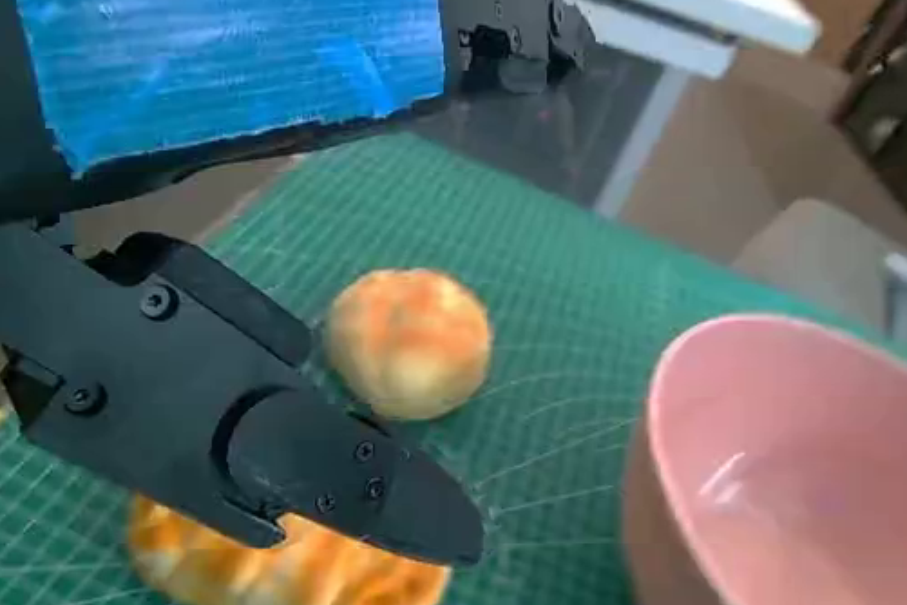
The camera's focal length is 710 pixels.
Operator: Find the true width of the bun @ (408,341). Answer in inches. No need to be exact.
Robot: It's about 3 in across.
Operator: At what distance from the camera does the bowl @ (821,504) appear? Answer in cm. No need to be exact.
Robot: Maybe 33 cm.
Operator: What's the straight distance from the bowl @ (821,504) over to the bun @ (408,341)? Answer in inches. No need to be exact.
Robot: That's roughly 8 in.
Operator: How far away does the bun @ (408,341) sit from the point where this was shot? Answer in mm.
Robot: Depth: 312 mm.
